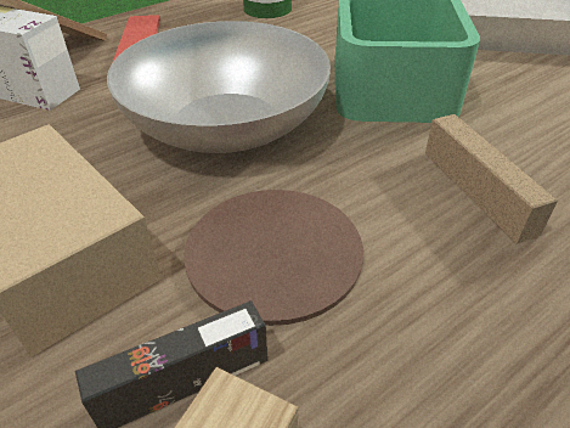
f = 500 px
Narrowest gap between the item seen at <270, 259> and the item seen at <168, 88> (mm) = 28
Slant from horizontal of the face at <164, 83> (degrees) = 42
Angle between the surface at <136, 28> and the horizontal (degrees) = 0
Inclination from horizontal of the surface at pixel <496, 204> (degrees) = 90
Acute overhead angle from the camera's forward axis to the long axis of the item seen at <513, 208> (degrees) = 21
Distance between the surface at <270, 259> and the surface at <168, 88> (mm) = 183
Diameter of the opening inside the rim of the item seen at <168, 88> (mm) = 142
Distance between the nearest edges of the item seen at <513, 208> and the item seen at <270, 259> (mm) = 76
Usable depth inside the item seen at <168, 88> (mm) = 42
